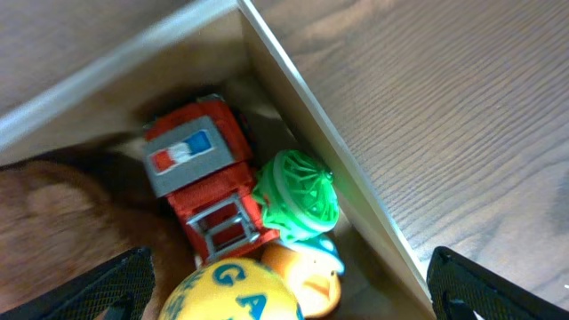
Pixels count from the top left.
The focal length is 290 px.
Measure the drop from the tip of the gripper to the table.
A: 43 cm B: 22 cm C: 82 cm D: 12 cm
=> D
